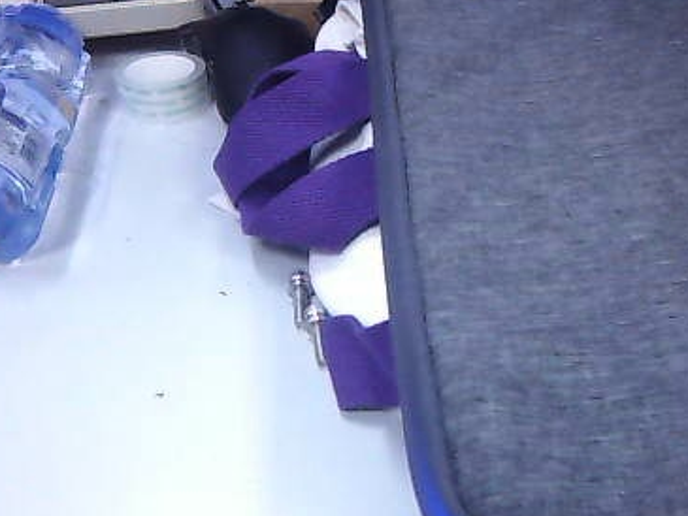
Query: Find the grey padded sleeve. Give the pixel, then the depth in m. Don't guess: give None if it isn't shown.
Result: x=673, y=219, 0.245m
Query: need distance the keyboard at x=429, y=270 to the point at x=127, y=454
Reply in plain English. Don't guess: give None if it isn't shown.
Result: None
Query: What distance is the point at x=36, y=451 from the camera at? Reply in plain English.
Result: It's roughly 0.283m from the lens.
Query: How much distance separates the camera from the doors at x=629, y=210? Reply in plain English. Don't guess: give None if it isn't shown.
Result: None
